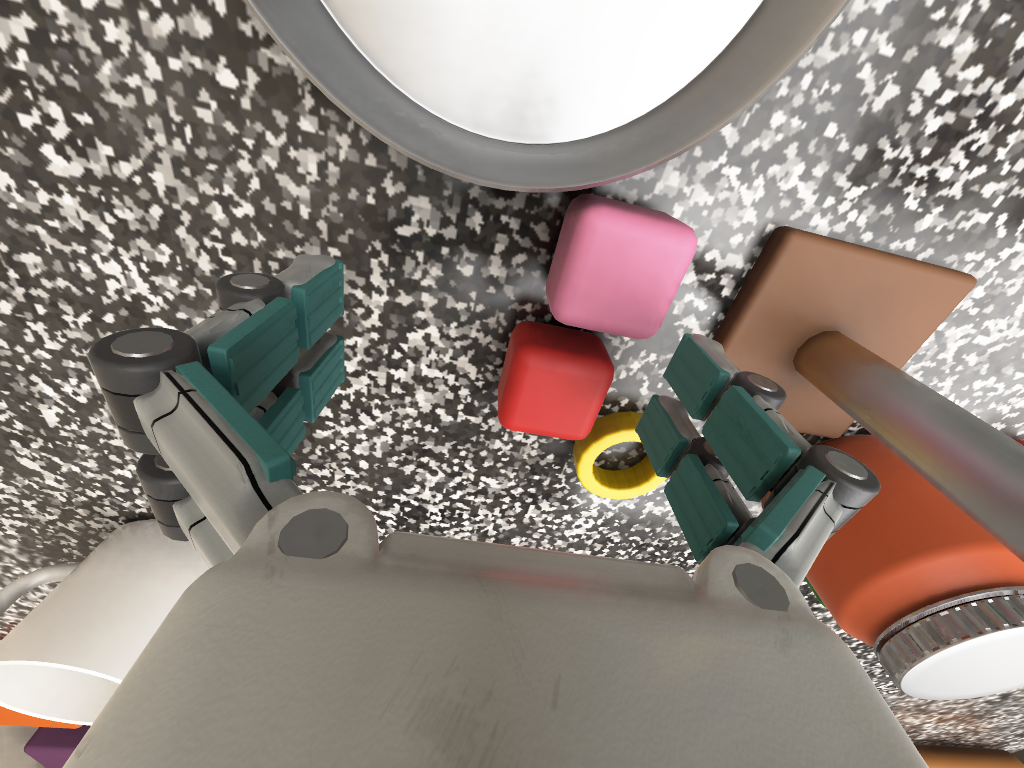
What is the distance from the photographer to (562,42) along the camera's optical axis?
13.6cm

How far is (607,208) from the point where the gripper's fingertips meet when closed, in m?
0.06

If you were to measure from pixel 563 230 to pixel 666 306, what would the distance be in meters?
0.05

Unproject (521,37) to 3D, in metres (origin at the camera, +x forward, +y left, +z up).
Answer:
(0.135, -0.003, 0.119)

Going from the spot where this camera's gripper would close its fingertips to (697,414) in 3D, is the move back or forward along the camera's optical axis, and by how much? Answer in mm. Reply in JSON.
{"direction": "back", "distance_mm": 19}

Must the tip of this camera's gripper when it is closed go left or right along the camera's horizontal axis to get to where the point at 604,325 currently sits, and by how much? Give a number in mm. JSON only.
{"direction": "right", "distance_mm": 39}

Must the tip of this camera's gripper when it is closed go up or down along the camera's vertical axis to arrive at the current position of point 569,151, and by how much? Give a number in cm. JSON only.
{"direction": "up", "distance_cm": 7.7}

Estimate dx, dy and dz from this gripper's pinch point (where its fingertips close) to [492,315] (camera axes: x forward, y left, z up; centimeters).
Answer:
(4.8, 0.9, 2.4)

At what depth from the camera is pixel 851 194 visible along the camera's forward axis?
16.9cm

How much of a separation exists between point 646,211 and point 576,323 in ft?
0.16

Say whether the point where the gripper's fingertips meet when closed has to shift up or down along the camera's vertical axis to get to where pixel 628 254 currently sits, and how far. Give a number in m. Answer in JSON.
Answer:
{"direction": "up", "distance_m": 0.037}

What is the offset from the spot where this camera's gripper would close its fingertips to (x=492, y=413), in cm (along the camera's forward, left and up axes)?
(8.2, 1.0, -2.8)

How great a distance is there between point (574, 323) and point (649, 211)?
51mm

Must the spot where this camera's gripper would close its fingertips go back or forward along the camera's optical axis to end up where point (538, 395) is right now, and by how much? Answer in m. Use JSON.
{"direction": "forward", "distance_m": 0.029}

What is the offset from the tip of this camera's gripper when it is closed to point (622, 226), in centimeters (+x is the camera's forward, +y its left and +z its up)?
(-1.0, -4.0, 4.5)

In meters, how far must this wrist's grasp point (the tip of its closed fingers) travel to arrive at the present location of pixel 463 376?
0.07

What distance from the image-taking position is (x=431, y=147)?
0.14m

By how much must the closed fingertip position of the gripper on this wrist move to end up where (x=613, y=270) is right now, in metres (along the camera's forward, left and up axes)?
(-0.002, -0.039, 0.032)

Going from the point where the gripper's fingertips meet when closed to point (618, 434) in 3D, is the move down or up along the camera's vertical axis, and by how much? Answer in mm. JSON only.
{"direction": "down", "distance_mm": 38}

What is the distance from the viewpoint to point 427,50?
0.14 metres
